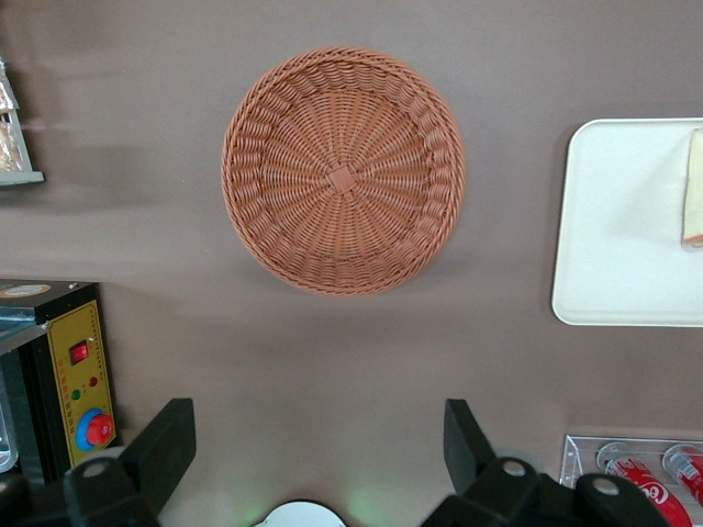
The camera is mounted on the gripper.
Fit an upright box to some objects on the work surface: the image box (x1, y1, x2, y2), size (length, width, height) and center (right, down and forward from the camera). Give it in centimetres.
round wicker basket: [222, 47, 465, 296], [28.2, 28.1, 5.9], [-1.0, -10.5, 53.4] cm

